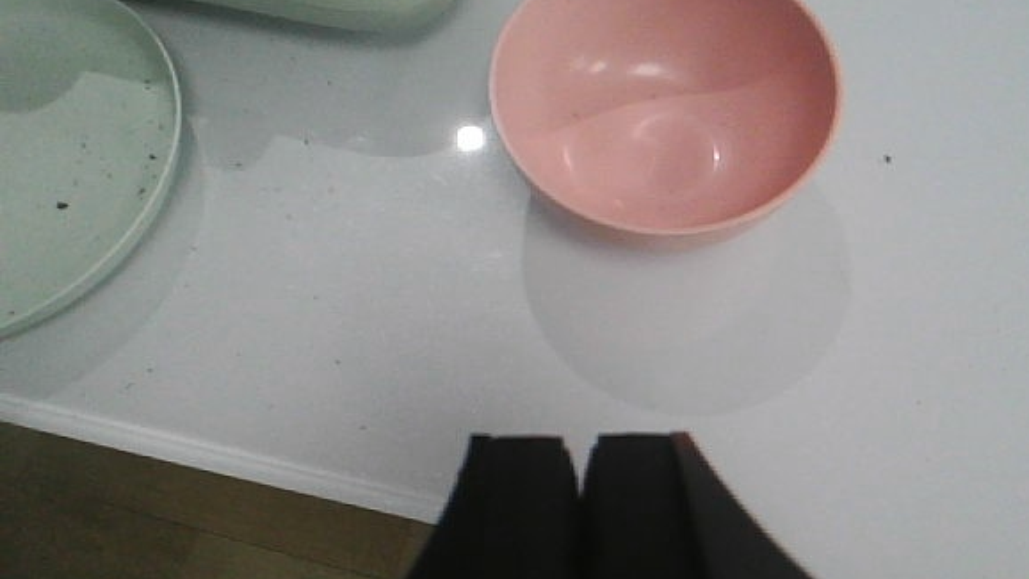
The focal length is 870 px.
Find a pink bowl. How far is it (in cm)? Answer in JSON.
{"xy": [666, 81], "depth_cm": 38.9}
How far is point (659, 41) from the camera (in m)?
0.381
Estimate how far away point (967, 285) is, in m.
0.364
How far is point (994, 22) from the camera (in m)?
0.423
